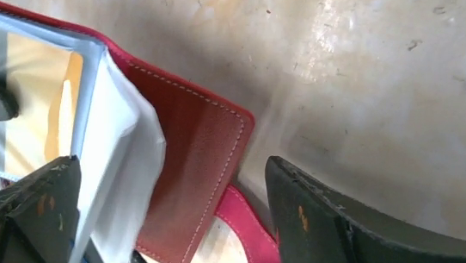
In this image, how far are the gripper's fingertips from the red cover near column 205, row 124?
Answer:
0.023 meters away.
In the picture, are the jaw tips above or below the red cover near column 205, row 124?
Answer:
In the picture, the jaw tips are below the red cover near column 205, row 124.
